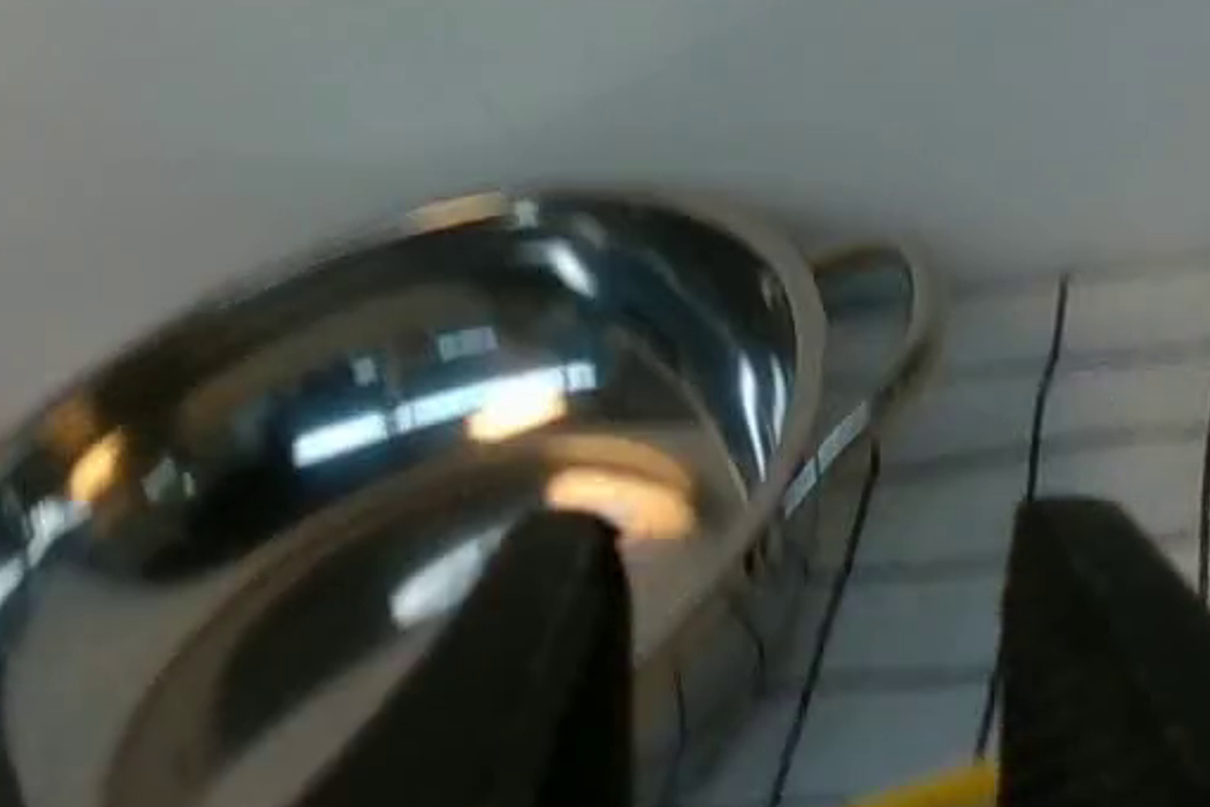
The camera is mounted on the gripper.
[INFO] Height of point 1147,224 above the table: 1.7 centimeters
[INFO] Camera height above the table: 35.4 centimeters
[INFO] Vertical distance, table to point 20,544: 6.3 centimeters
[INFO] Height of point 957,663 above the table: 0.0 centimeters
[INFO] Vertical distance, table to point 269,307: 8.1 centimeters
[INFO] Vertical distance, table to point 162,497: 4.9 centimeters
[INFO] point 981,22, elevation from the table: 9.8 centimeters
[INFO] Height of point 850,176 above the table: 5.8 centimeters
